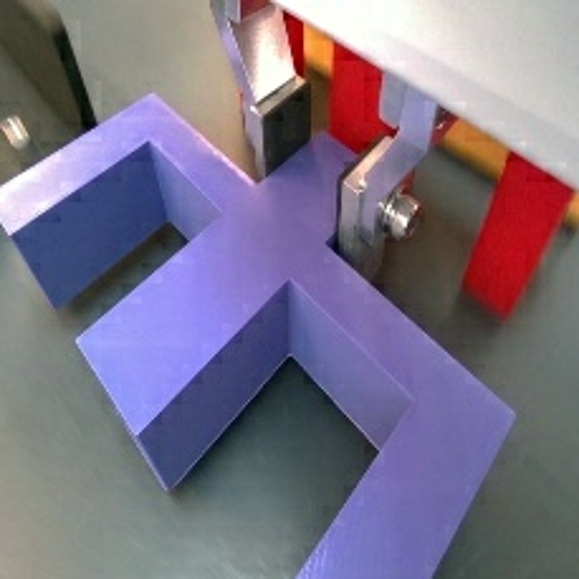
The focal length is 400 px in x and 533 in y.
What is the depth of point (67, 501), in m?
0.123
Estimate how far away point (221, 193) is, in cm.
14.0
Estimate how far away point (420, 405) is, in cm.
10.3
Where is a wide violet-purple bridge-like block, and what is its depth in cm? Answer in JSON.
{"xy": [256, 284], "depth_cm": 12.0}
